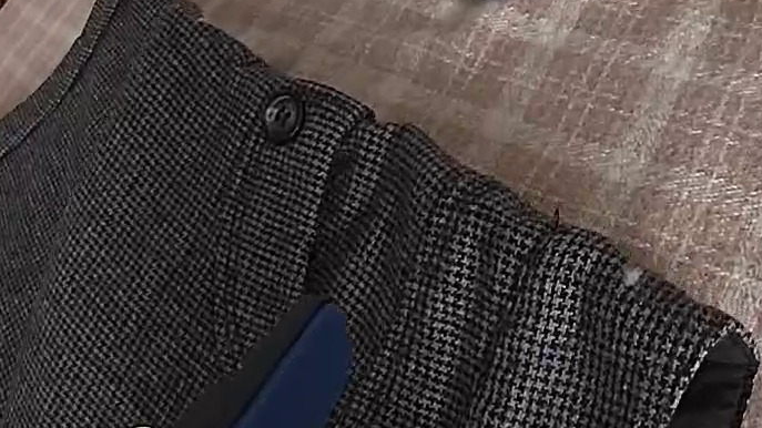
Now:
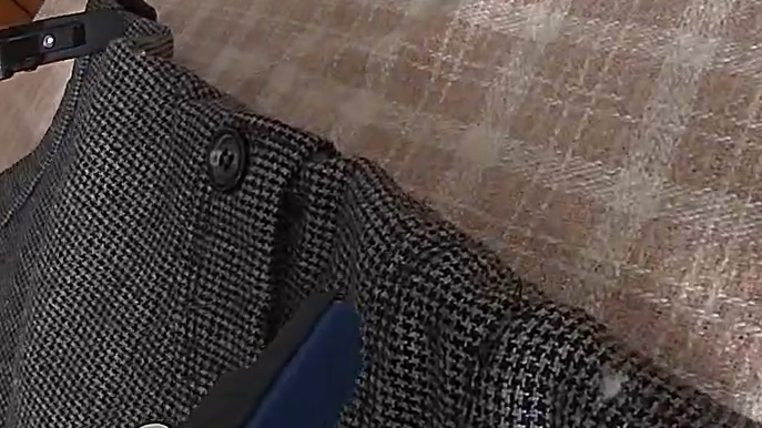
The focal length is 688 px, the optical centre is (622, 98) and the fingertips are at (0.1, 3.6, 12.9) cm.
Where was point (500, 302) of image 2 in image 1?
[542, 223]
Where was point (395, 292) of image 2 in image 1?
[453, 218]
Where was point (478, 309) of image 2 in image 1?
[526, 228]
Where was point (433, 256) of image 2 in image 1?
[485, 192]
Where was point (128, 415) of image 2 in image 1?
[160, 335]
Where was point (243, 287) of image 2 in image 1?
[289, 224]
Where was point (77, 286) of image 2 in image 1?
[117, 218]
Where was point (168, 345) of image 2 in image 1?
[206, 274]
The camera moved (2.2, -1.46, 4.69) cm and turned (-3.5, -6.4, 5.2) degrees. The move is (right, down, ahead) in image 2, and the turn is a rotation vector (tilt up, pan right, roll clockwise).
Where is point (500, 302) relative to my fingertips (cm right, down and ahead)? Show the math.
Same point in image 1: (542, 223)
Lens distortion: small
With the camera's turn undone = (542, 223) rotated by (3.5, 6.4, -5.2) degrees = (629, 183)
Parallax in x = 629 − 500 = 129 px
Pixels from centre = 629 − 622 = 7 px
Depth = (focal length × move right − pixels from centre × move ahead) / parallax = (688 × 2.2 − 7 × 4.69) / 129 = (1513.6 − 32.83) / 129 = 1480.77 / 129 = 11.5 cm
Right of the camera ≈ -2.1 cm
Down from the camera ≈ 3.6 cm
From the fingertips = (right, down, depth) − fingertips = (-2.1, 3.6, 11.5) − (0.1, 3.6, 12.9) = (-2.2, 0.0, -1.4) cm
Would closing now pinch that exact spot? maybe
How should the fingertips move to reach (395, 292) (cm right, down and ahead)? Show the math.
Same point in image 1: (453, 218)
Lens distortion: significant, but it mostly cancels in the depth
With the camera's turn undone = (453, 218) rotated by (3.5, 6.4, -5.2) degrees = (543, 184)
Parallax in x = 543 − 395 = 148 px
Pixels from centre = 543 − 622 = -79 px
Depth = (focal length × move right − pixels from centre × move ahead) / parallax = (688 × 2.2 − (-79) × 4.69) / 148 = (1513.6 − (-370.51)) / 148 = 1884.11 / 148 = 12.7 cm
Right of the camera ≈ -4.5 cm
Down from the camera ≈ 3.8 cm
From the fingertips = (right, down, depth) − fingertips = (-4.5, 3.8, 12.7) − (0.1, 3.6, 12.9) = (-4.6, 0.2, -0.2) cm
Would closing now pinch that exact spot? maybe
